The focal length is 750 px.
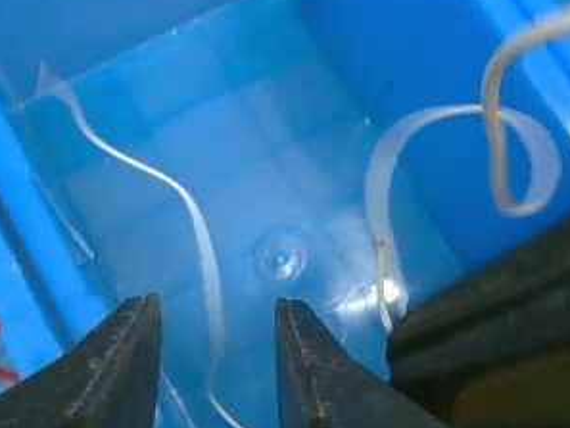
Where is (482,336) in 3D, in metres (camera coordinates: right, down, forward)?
(0.025, 0.016, 0.097)

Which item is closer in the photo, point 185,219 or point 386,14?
point 386,14

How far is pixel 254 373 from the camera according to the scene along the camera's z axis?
288 millimetres

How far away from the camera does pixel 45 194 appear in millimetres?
195

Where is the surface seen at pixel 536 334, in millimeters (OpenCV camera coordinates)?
(30, 15, 91)

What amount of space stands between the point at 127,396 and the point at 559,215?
165 mm

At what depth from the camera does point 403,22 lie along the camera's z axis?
258 millimetres

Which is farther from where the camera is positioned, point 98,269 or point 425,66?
point 98,269

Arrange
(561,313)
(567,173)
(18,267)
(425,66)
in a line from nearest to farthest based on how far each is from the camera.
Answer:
(561,313), (18,267), (567,173), (425,66)

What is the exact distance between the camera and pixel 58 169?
30.1cm

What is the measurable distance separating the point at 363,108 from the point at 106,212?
0.380 feet

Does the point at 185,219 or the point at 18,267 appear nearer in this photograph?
the point at 18,267

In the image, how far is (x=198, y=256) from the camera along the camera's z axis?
29.9 cm

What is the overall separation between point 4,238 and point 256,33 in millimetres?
183

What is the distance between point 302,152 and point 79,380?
0.226 metres

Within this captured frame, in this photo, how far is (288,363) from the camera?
108 mm

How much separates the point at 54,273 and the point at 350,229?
151 mm

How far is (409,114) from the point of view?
0.944 feet

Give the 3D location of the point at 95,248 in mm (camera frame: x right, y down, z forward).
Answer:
(-76, 14, 294)

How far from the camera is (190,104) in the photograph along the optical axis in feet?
1.035

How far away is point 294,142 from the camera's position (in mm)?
316

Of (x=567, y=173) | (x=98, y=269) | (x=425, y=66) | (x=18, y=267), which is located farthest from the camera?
(x=98, y=269)

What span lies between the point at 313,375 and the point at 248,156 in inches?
8.60
